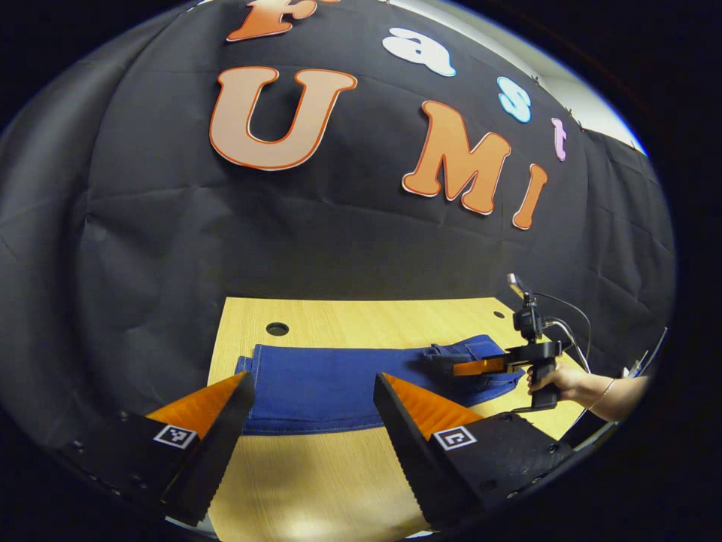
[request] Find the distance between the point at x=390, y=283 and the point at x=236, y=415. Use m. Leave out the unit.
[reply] 0.67
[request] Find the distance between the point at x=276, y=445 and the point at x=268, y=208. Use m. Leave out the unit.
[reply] 0.53
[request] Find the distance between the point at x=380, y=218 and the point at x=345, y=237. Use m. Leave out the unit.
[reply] 0.11
